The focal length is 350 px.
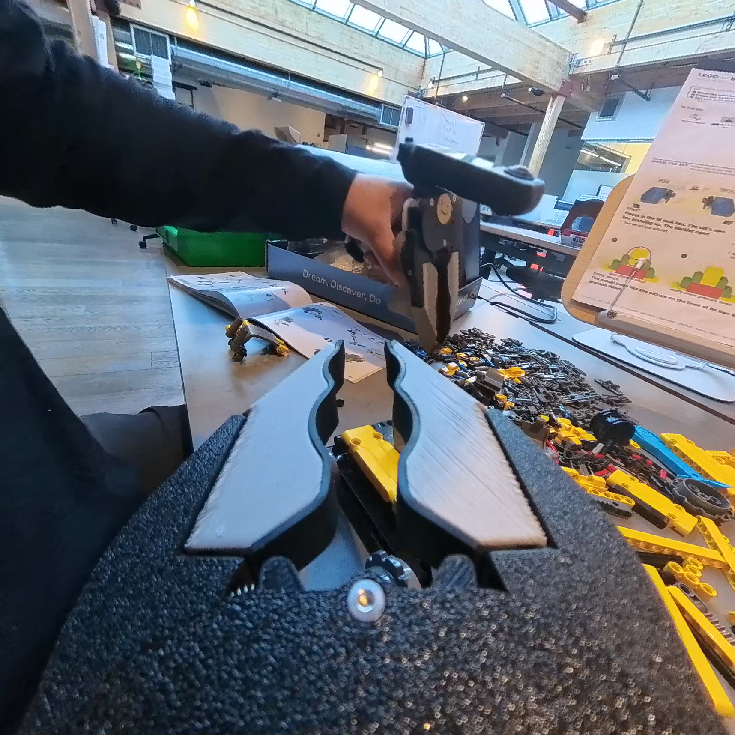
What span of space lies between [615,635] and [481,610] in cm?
2.1

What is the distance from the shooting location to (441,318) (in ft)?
1.27

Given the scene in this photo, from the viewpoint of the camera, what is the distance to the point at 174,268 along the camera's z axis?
580 millimetres

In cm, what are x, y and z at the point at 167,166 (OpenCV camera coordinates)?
(-17.4, -17.5, 31.1)

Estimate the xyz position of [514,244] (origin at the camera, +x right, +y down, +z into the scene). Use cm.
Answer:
(95.1, -78.6, 224.3)

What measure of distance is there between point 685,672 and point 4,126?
0.43 meters

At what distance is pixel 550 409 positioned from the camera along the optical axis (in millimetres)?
364

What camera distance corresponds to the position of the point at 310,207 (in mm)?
344

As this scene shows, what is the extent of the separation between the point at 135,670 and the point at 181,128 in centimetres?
38.6

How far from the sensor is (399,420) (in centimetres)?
11.0

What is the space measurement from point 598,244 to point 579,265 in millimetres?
38

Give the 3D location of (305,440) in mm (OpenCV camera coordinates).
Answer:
(-15, 18, 86)

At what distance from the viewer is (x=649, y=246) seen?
0.49m

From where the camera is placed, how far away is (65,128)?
0.905ft

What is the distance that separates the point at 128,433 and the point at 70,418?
102 millimetres

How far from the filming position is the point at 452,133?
121.07 inches

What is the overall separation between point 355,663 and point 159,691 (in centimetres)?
2.4

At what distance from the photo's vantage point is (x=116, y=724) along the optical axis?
0.127 feet
